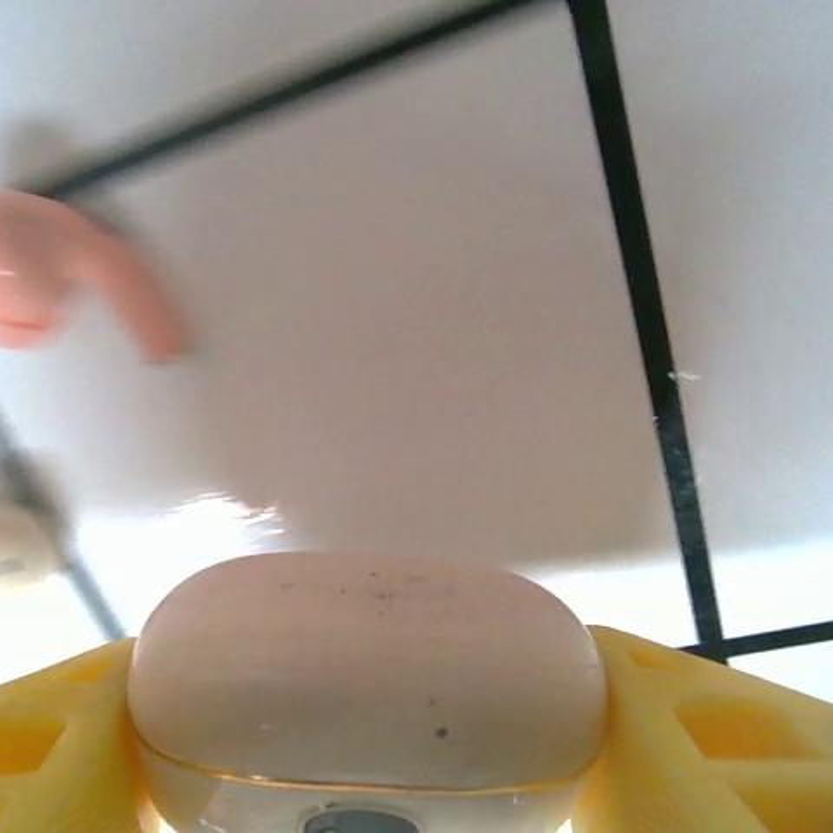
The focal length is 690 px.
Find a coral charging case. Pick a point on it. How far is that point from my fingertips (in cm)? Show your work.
Where the fingertips would meet: at (361, 676), depth ~ 9.3 cm
Coral charging case: at (314, 693), depth ~ 6.9 cm
Forward = object depth - fingertip depth = 6.9 - 9.3 = -2.4 cm
Right of the fingertips ~ -0.5 cm
Down from the fingertips ~ -0.7 cm
Total distance = sqrt(forward**2 + right**2 + down**2) = sqrt((-2.4)**2 + (-0.5)**2 + (-0.7)**2) = 2.5 cm
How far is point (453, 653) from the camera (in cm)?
7.1
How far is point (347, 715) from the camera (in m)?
0.069
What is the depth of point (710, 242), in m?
0.084
